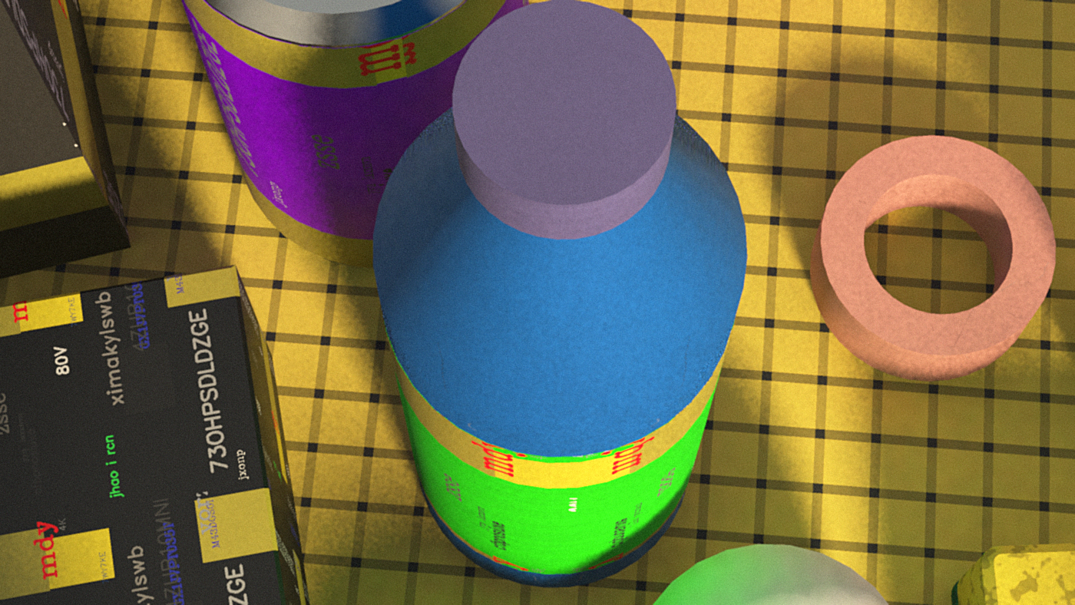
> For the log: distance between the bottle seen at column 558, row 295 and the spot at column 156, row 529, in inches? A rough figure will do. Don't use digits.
Five inches.
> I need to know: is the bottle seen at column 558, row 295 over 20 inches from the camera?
No.
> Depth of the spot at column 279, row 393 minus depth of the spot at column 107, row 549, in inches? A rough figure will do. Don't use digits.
Three inches.
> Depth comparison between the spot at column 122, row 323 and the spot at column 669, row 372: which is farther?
The spot at column 122, row 323.
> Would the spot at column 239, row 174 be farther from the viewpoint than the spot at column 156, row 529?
Yes.
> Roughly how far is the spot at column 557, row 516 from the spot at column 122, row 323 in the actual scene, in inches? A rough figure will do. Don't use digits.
Four inches.
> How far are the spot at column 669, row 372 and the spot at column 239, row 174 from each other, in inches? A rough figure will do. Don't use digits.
Seven inches.
